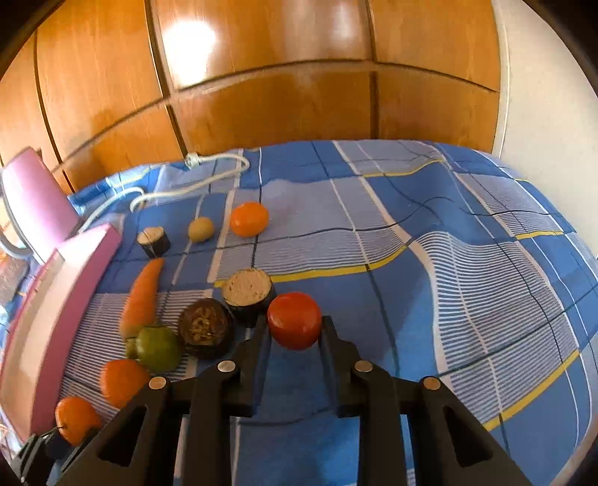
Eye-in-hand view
After rotating the photo 90 degrees clockwise, is the red tomato at (x=293, y=314) lower or higher than the carrot?
Answer:
Lower
Viewing this image upside down (turned, not mirrored), which side of the small orange at (x=250, y=217) is the carrot on, right or left?
Answer:
Right
If this image had been mistakenly mirrored left-to-right, on which side of the green fruit at (x=159, y=345) would the red tomato at (x=293, y=314) appear, right or left?
Answer:
Left
For someone looking through this camera's viewfinder, is the green fruit at (x=159, y=345) on their right or left?
Answer:
Left
